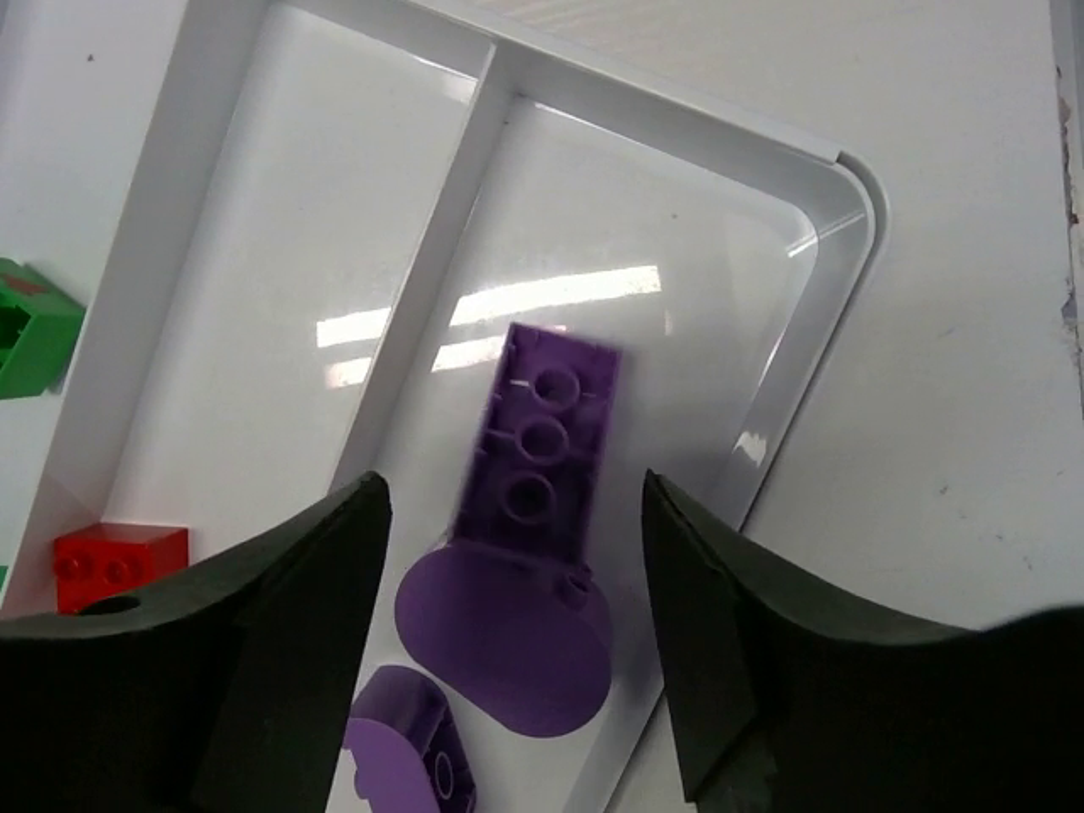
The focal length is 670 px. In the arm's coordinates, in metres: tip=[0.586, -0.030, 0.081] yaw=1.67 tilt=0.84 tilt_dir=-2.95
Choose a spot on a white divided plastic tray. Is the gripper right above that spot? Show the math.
White divided plastic tray: pixel (378, 182)
Where the gripper would land: (528, 475)
Gap right in the image ≈ -0.050 m
Gap up in the image ≈ 0.085 m
Image right, in the arm's axes = (cos(yaw), sin(yaw)) = (cos(1.67), sin(1.67)) = (-0.099, 0.995)
Image up, in the arm's axes = (-sin(yaw), cos(yaw)) = (-0.995, -0.099)
Move = gap right × image right + gap up × image up = -0.050 × (-0.099, 0.995) + 0.085 × (-0.995, -0.099) = (-0.080, -0.058) m
Target = tip + move = (0.586, -0.030) + (-0.080, -0.058) = (0.506, -0.088) m
Distance to move = √((-0.080)² + (-0.058)²) = 0.099 m
Lined up (within 0.02 m)? 0.099 ≥ 0.02, so no
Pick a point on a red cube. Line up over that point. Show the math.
Red cube: pixel (104, 559)
Where the gripper would land: (528, 475)
Gap right in the image ≈ -0.133 m
Gap up in the image ≈ -0.031 m
Image right, in the arm's axes = (cos(yaw), sin(yaw)) = (cos(1.67), sin(1.67)) = (-0.099, 0.995)
Image up, in the arm's axes = (-sin(yaw), cos(yaw)) = (-0.995, -0.099)
Move = gap right × image right + gap up × image up = -0.133 × (-0.099, 0.995) + (-0.031) × (-0.995, -0.099) = (0.044, -0.129) m
Target = tip + move = (0.586, -0.030) + (0.044, -0.129) = (0.630, -0.159) m
Distance to move = √(0.044² + (-0.129)²) = 0.136 m
Lined up before moving (within 0.02 m)? 0.136 ≥ 0.02, so no
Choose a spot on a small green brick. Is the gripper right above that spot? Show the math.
Small green brick: pixel (39, 314)
Where the gripper would land: (528, 475)
Gap right in the image ≈ -0.145 m
Gap up in the image ≈ 0.044 m
Image right, in the arm's axes = (cos(yaw), sin(yaw)) = (cos(1.67), sin(1.67)) = (-0.099, 0.995)
Image up, in the arm's axes = (-sin(yaw), cos(yaw)) = (-0.995, -0.099)
Move = gap right × image right + gap up × image up = -0.145 × (-0.099, 0.995) + 0.044 × (-0.995, -0.099) = (-0.029, -0.149) m
Target = tip + move = (0.586, -0.030) + (-0.029, -0.149) = (0.557, -0.179) m
Distance to move = √((-0.029)² + (-0.149)²) = 0.152 m
Lined up (within 0.02 m)? 0.152 ≥ 0.02, so no
